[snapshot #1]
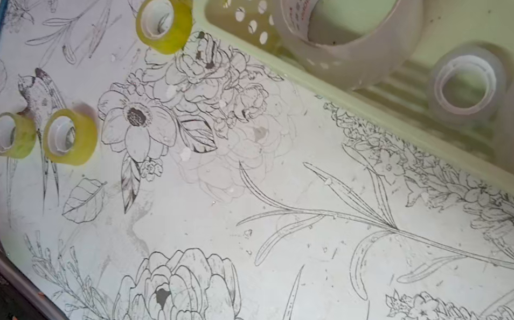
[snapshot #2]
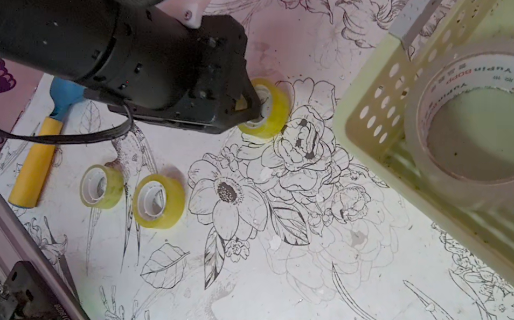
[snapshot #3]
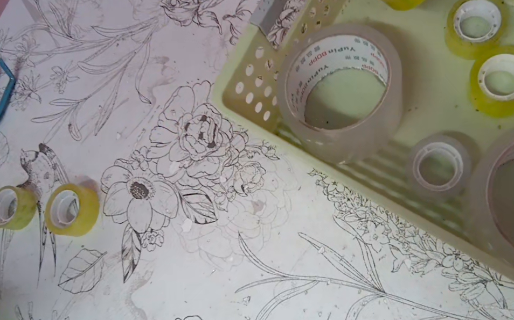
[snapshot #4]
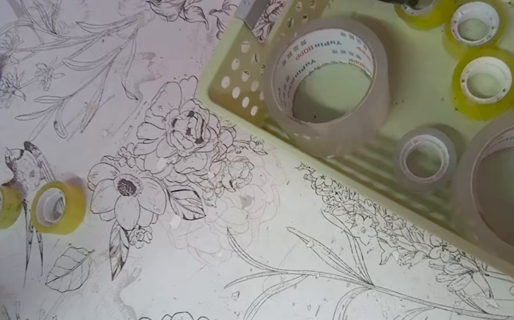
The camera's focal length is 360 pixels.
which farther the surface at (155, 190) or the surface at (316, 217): The surface at (155, 190).
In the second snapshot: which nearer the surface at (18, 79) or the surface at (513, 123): The surface at (513, 123).
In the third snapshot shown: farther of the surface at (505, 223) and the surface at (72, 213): The surface at (72, 213).
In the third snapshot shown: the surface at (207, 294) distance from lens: 0.321m.
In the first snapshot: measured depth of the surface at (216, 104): 0.321m.
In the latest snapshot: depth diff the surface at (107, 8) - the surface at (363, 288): 0.190m.
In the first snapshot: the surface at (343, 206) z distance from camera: 0.256m.
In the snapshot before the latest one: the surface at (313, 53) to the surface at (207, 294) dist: 0.213m.
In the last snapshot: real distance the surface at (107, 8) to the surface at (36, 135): 0.154m.
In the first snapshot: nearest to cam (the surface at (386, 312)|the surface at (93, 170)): The surface at (386, 312).
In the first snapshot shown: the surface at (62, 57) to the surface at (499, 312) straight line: 0.447m.
